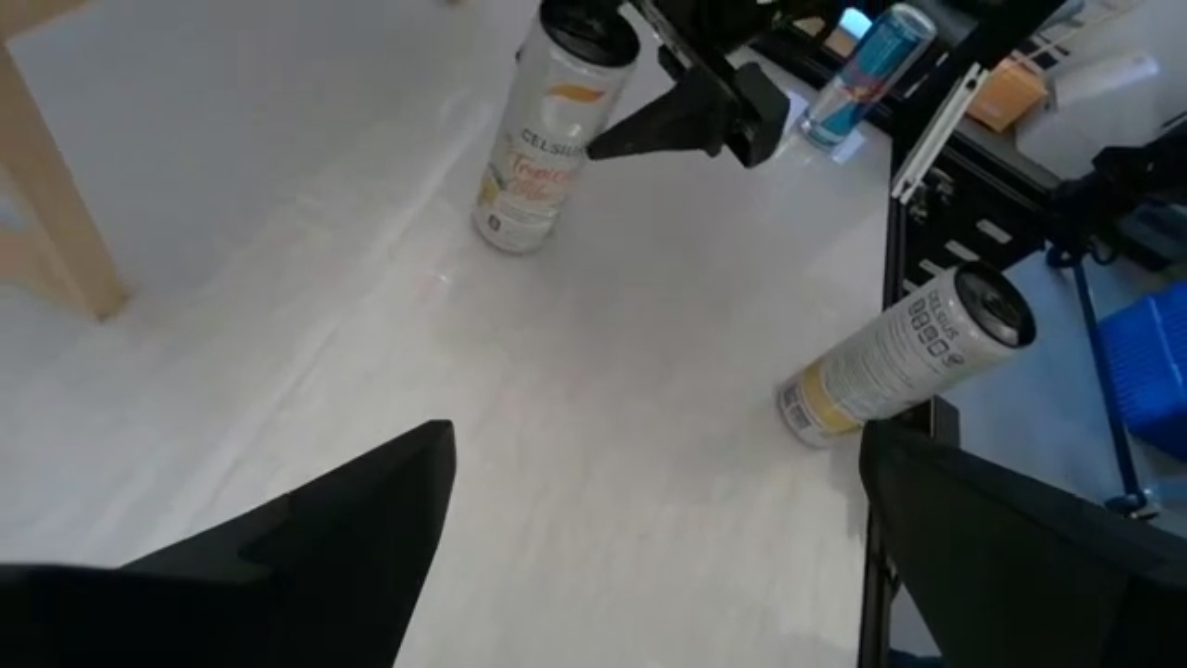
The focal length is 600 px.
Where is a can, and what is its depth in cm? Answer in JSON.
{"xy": [957, 327], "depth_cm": 31.1}
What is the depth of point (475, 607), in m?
0.299
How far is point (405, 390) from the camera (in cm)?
33.8
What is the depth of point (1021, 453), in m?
1.780
